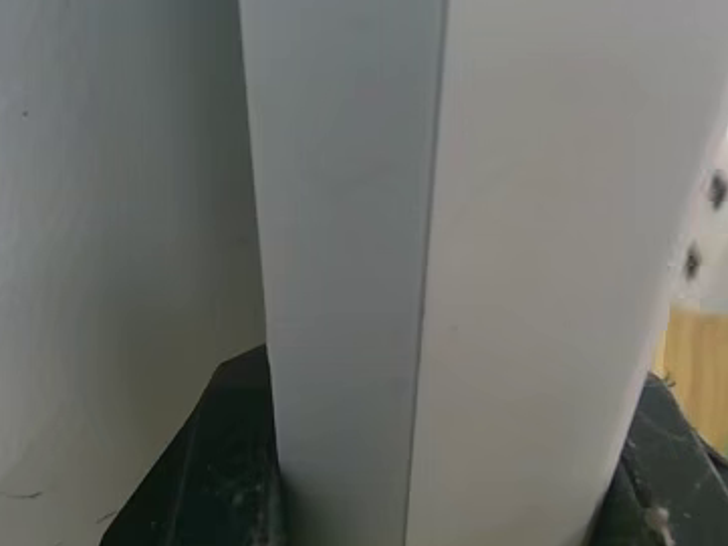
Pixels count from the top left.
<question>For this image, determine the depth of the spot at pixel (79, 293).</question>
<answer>approximately 8.7 cm</answer>
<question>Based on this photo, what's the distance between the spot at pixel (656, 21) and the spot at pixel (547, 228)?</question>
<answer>approximately 1.5 cm</answer>
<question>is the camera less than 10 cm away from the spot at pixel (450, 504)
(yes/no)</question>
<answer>yes</answer>
